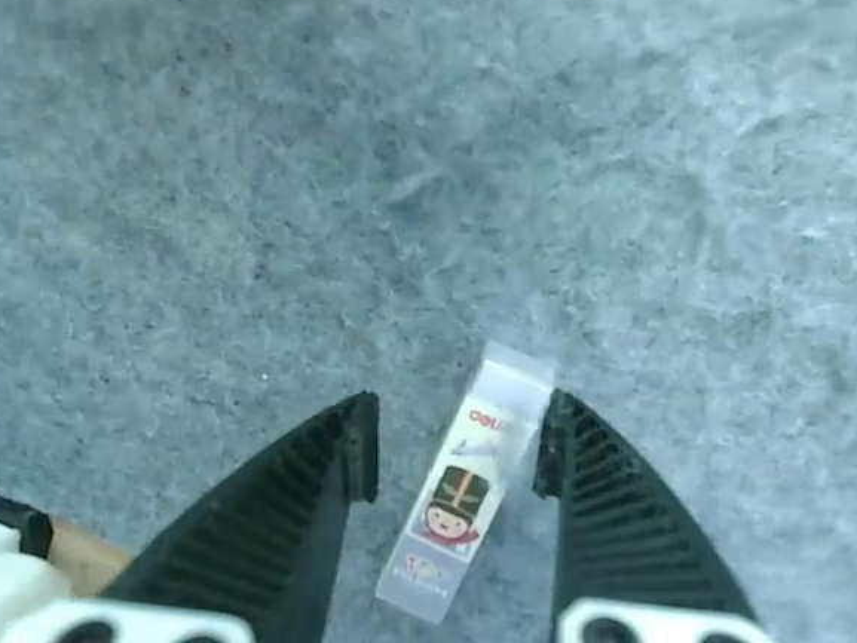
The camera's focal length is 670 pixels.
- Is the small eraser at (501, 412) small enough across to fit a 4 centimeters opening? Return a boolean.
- true
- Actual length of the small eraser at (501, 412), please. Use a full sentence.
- The actual length of the small eraser at (501, 412) is close to 6.3 centimeters.
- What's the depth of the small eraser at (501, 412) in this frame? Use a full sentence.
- The z-distance from the camera to the small eraser at (501, 412) is 13.6 centimeters.
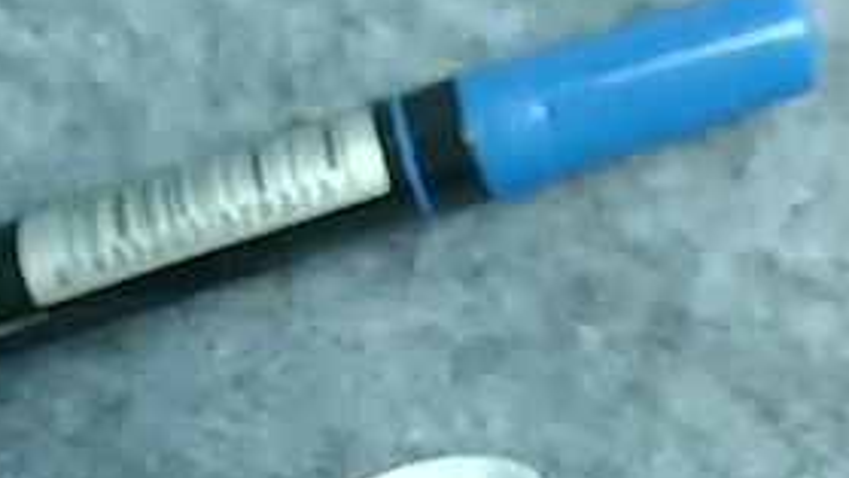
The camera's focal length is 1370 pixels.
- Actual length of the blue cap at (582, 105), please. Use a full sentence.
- The actual length of the blue cap at (582, 105) is close to 2.6 centimeters.
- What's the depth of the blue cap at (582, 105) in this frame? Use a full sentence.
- The z-distance from the camera to the blue cap at (582, 105) is 10.1 centimeters.
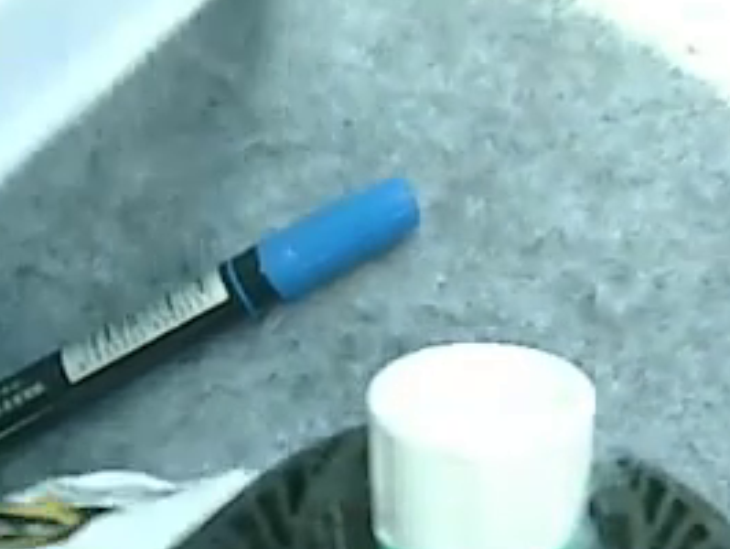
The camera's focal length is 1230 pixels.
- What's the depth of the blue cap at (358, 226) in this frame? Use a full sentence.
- The z-distance from the camera to the blue cap at (358, 226) is 19.9 centimeters.
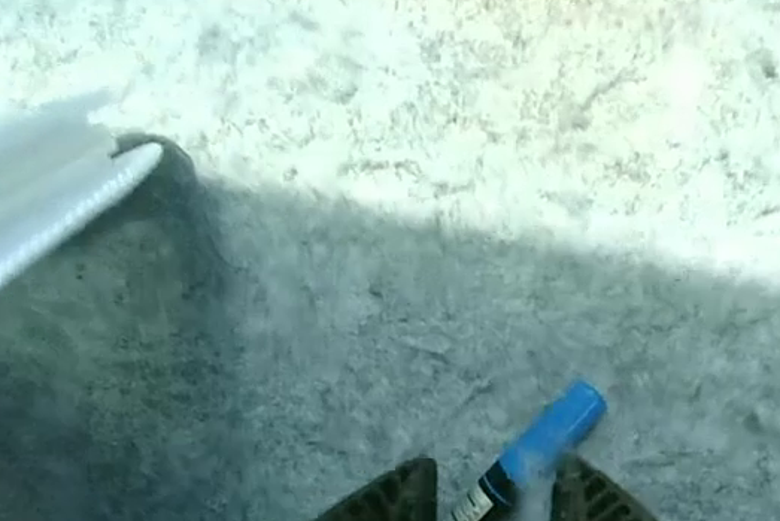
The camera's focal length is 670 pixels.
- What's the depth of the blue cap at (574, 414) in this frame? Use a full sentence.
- The z-distance from the camera to the blue cap at (574, 414) is 14.7 centimeters.
